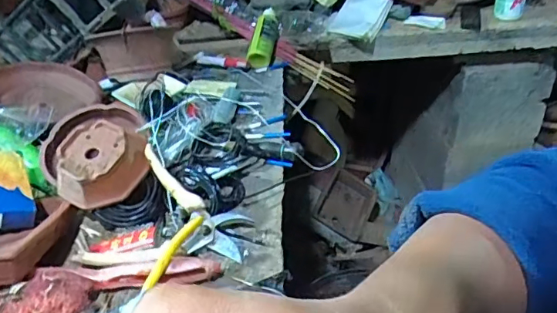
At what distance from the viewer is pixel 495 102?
1.037 m

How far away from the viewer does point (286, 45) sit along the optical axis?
860mm

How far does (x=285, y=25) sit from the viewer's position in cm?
87.2

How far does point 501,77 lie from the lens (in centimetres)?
99.7

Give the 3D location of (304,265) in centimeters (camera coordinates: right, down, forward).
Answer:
(5.0, 21.2, 99.0)

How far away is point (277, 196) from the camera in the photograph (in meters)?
0.583

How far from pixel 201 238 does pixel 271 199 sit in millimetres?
105

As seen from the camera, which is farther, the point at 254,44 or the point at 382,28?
the point at 382,28

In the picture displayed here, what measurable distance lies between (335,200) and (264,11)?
0.513 metres

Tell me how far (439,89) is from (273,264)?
1094mm

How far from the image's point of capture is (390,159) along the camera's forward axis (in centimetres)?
163.5

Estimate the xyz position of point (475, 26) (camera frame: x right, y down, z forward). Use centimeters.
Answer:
(35.6, -23.5, 92.1)

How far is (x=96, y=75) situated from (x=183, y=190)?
398mm

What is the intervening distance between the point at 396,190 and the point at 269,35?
0.811m

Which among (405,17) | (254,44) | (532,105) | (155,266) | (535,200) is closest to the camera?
(535,200)

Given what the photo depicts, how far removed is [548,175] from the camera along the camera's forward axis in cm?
30.8

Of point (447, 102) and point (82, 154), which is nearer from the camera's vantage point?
point (82, 154)

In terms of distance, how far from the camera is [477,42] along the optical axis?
92.8 centimetres

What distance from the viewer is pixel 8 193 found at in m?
0.534

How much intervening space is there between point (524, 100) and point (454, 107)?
14.0 centimetres

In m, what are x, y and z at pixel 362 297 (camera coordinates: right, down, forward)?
(0.030, 0.051, 0.184)

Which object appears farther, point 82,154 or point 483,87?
point 483,87

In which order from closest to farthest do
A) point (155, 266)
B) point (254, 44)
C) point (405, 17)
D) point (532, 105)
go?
point (155, 266), point (254, 44), point (405, 17), point (532, 105)
